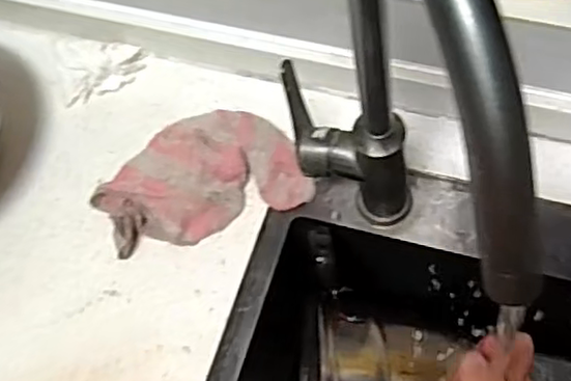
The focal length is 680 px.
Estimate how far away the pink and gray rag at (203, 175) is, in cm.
60.5
